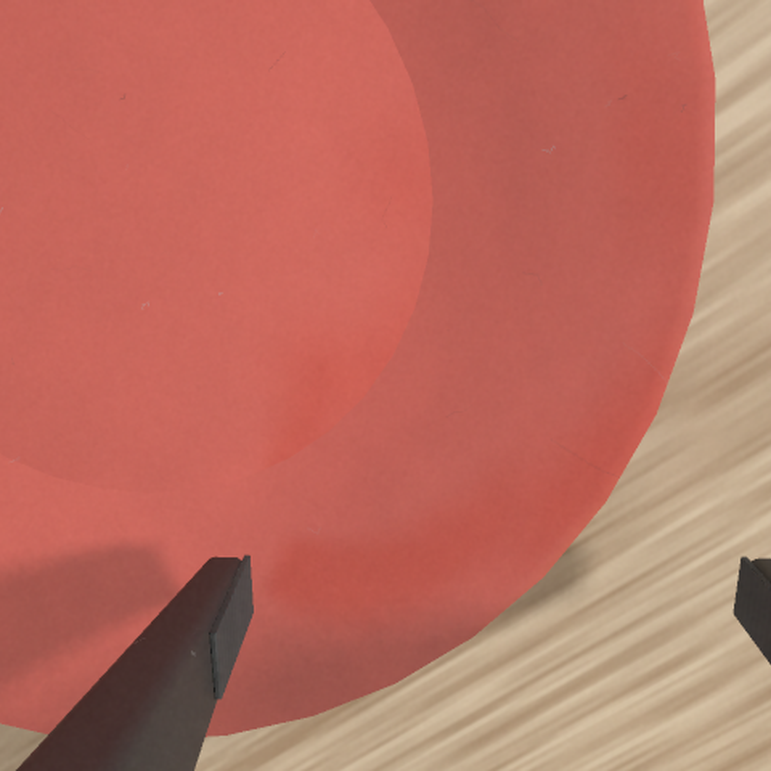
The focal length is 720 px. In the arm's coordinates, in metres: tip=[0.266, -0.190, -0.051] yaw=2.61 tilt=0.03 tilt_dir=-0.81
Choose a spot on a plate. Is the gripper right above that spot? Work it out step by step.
Plate: pixel (196, 323)
Spot straight below the gripper: (495, 584)
Error right in the image ~ -0.059 m
Error up in the image ~ 0.044 m
Image right, in the arm's axes = (cos(yaw), sin(yaw)) = (cos(2.61), sin(2.61)) = (-0.862, 0.507)
Image up, in the arm's axes = (-sin(yaw), cos(yaw)) = (-0.507, -0.862)
Move = error right * image right + error up * image up = -0.059 * (-0.862, 0.507) + 0.044 * (-0.507, -0.862) = (0.029, -0.068) m
Goal = tip + move = (0.266, -0.190) + (0.029, -0.068) = (0.295, -0.258) m
Distance to move = sqrt(0.029**2 + (-0.068)**2) = 0.074 m
Lined up (within 0.02 m)? 0.074 >= 0.02, so no
